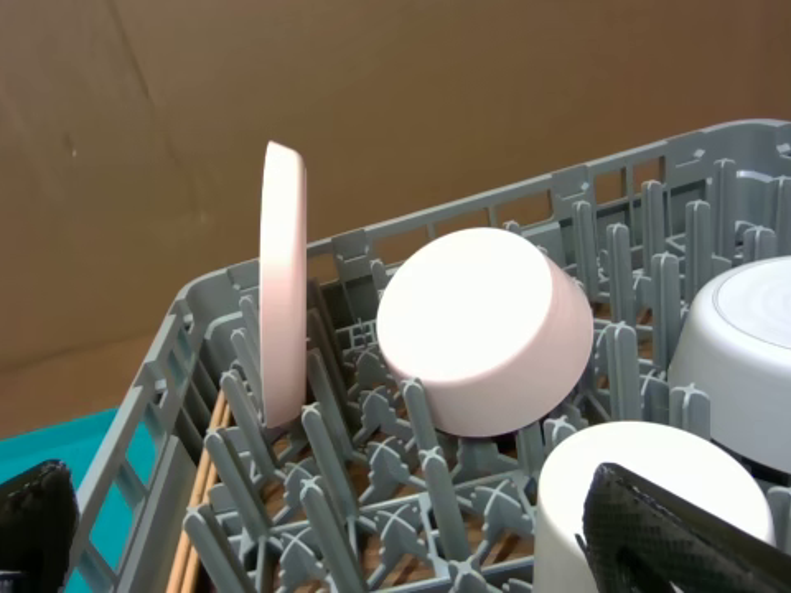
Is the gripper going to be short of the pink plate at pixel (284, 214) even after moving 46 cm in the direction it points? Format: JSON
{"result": false}

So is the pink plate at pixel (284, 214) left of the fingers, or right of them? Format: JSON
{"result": "left"}

